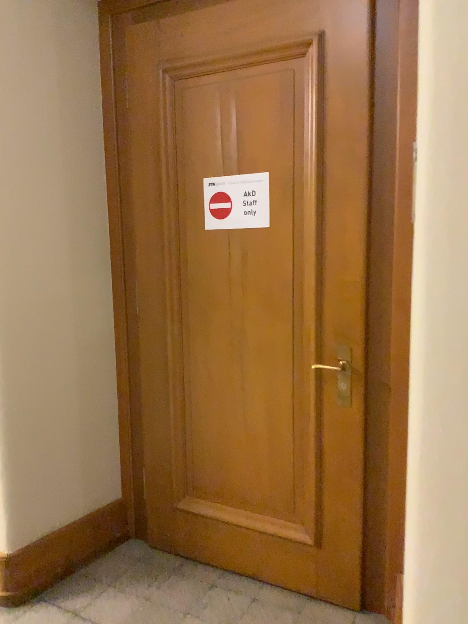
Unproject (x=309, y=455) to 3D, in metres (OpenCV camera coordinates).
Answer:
(0.31, 0.60, 2.07)

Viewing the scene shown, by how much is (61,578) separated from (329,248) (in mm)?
1840

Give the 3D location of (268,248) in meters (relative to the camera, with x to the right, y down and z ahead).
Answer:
(0.14, -0.22, 2.05)

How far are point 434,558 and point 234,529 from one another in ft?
3.74

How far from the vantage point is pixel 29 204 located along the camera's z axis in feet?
6.87

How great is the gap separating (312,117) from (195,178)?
548 millimetres

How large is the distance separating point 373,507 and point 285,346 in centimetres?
71

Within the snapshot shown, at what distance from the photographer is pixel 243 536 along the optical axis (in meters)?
2.27

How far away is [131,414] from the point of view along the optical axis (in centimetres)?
254

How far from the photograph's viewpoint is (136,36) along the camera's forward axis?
7.38ft

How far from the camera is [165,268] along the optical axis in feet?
7.45

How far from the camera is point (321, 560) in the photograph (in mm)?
2117

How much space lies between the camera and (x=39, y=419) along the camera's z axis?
2.21 meters

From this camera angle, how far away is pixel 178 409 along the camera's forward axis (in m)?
2.34

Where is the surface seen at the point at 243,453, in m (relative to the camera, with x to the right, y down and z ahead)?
(0.05, 0.64, 2.23)

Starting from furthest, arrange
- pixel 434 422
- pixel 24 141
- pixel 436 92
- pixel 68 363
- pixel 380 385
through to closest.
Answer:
pixel 68 363 > pixel 24 141 > pixel 380 385 > pixel 434 422 > pixel 436 92

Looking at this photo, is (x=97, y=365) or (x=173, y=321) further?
(x=97, y=365)

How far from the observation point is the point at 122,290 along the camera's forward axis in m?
2.44

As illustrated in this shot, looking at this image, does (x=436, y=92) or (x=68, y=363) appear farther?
(x=68, y=363)

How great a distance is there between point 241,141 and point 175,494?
5.29 feet

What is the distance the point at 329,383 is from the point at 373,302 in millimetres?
354

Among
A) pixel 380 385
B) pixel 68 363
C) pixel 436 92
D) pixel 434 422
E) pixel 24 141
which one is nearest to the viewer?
pixel 436 92

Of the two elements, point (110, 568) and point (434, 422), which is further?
point (110, 568)
